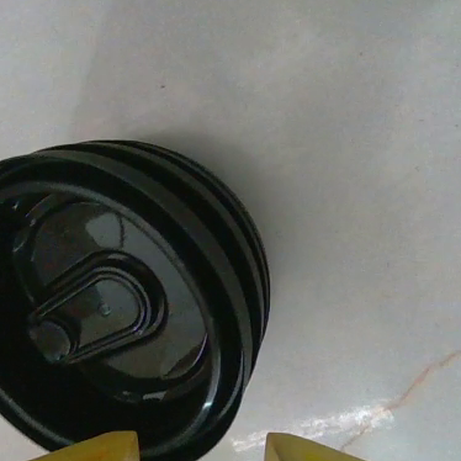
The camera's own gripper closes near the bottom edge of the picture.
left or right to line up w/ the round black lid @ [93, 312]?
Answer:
left
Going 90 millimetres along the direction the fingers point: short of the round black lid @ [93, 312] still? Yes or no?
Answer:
no
